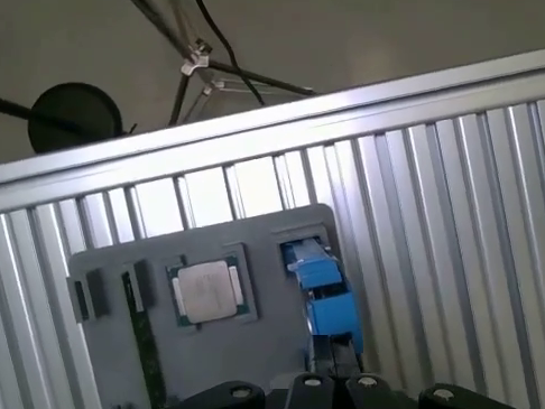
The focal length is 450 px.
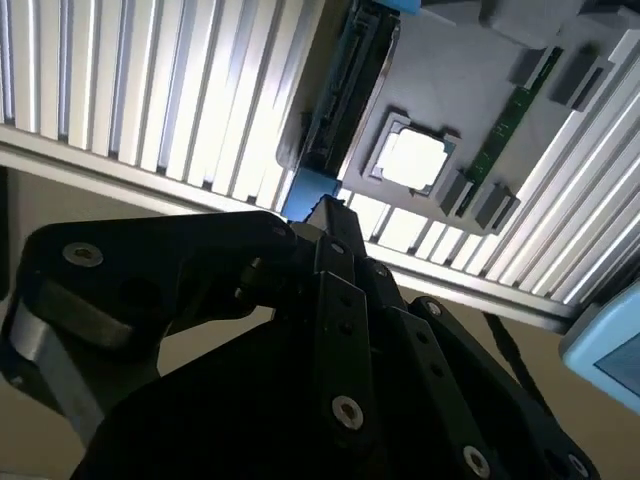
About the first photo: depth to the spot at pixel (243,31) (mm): 1137
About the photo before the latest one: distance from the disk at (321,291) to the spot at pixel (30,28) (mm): 1251
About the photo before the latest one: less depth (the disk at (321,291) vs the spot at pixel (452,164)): disk at (321,291)
